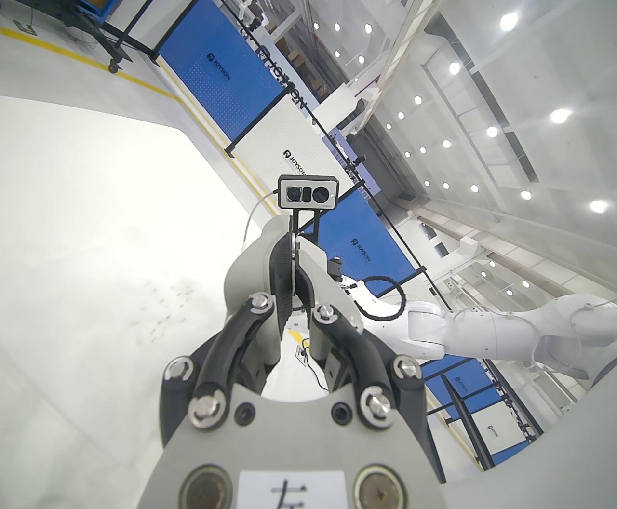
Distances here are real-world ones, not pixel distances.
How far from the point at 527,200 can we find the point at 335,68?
6.145 meters

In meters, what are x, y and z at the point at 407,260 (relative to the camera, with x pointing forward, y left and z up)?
(3.132, -1.464, -0.077)

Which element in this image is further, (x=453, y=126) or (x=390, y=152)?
(x=390, y=152)

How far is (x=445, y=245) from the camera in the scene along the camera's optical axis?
6279mm

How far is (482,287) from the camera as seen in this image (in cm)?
613.3

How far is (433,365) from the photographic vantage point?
3.572 metres

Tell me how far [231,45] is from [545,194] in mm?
6193

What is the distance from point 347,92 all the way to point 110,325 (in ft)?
23.845

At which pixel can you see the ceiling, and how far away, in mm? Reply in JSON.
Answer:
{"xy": [482, 72], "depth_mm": 3930}

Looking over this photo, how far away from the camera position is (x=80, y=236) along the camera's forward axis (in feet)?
0.871

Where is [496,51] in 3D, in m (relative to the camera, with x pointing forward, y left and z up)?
(3.427, -3.286, 3.392)

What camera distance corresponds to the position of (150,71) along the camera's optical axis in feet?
8.035

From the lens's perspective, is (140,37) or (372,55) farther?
(372,55)

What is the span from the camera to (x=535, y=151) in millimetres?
4036

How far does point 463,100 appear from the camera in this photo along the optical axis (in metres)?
4.694

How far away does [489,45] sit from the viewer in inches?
136.49

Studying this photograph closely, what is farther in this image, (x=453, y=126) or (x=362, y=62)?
(x=362, y=62)

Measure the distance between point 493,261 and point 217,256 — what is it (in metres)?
7.619
